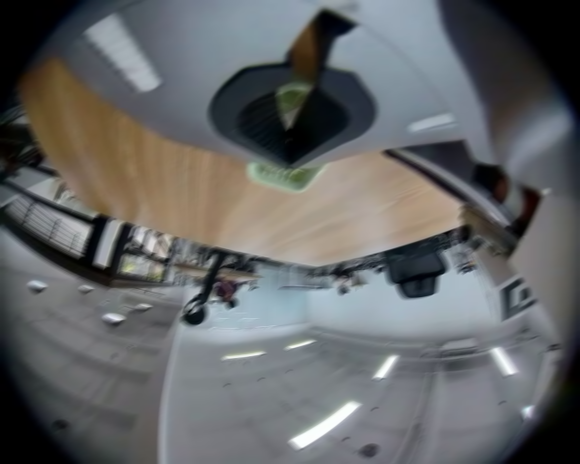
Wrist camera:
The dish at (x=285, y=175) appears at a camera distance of 17.5 cm.
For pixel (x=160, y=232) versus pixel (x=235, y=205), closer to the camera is pixel (x=235, y=205).
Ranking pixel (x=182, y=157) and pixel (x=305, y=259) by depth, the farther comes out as pixel (x=305, y=259).
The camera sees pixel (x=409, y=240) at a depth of 41.8 cm.
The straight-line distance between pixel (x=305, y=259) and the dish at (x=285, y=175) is 53.7 cm.
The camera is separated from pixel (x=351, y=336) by 431.0 cm.
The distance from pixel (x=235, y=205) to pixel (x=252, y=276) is 133.4 cm.
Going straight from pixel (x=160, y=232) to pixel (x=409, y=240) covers 92.6 cm.
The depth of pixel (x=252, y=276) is 146.3 cm.
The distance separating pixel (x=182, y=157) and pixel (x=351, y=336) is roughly 641.3 cm.
